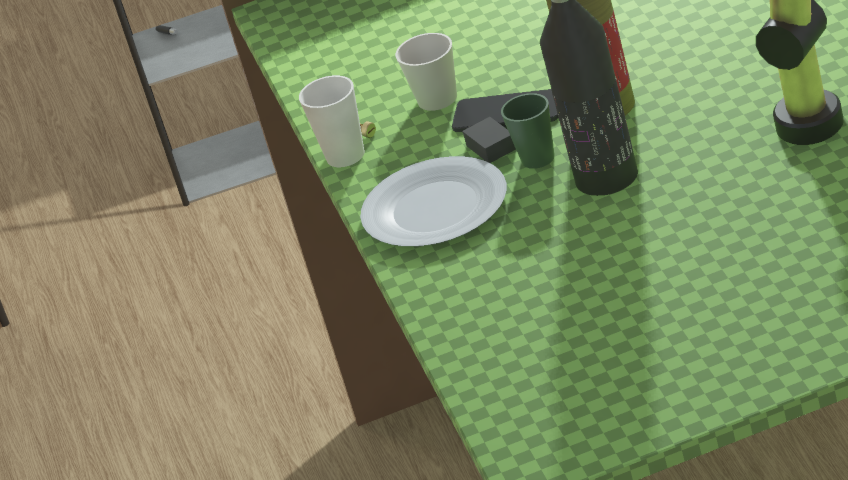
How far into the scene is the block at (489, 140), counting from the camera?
4.41 m

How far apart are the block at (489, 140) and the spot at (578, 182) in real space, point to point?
0.18 m

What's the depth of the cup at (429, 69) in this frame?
4.50 m

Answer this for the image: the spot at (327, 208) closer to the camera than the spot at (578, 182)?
No

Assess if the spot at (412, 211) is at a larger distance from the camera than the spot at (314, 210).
No

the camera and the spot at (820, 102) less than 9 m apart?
Yes

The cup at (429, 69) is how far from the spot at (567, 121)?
0.34 m

